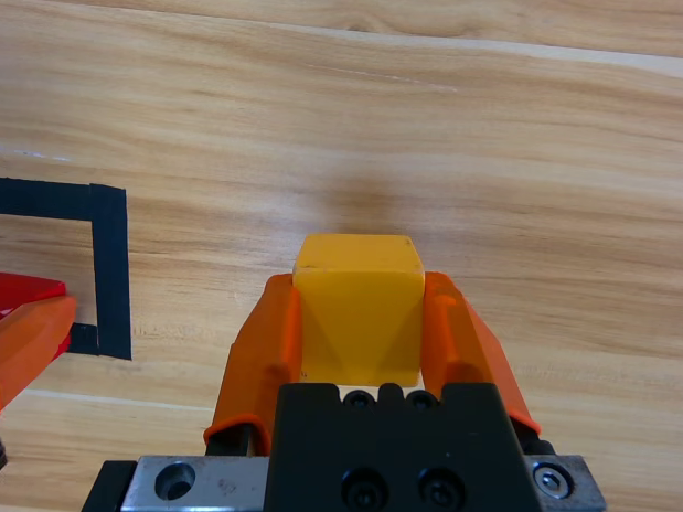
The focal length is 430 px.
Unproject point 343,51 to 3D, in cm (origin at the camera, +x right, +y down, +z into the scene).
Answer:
(0.1, -10.0, 21.2)

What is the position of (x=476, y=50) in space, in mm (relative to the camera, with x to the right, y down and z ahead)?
(65, -99, 210)

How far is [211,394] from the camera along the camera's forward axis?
0.261 m

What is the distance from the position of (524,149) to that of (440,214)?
0.053 m

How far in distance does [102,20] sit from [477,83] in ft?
0.611

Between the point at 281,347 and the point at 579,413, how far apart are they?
0.231 m

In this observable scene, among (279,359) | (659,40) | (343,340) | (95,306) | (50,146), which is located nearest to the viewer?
(279,359)

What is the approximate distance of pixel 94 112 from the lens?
22.2 centimetres

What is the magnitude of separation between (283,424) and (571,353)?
0.744ft

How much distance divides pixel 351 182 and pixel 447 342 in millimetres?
135

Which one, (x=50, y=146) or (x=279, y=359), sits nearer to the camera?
(x=279, y=359)

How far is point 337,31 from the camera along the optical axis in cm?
21.0

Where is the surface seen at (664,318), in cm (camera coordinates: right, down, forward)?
(18.3, 3.5, 24.1)

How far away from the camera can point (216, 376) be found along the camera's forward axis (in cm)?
25.8

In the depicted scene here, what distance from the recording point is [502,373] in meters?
0.100

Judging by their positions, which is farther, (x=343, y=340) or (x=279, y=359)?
(x=343, y=340)

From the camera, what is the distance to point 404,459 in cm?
6.8

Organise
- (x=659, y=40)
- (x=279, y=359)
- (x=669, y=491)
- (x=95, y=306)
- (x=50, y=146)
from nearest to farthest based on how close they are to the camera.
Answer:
(x=279, y=359), (x=659, y=40), (x=50, y=146), (x=95, y=306), (x=669, y=491)

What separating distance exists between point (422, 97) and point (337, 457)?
0.189 metres

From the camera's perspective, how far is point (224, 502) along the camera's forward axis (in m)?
0.072

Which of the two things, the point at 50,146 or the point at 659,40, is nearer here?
the point at 659,40

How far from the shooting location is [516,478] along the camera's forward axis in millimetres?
65

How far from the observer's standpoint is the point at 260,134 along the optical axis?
0.730 ft
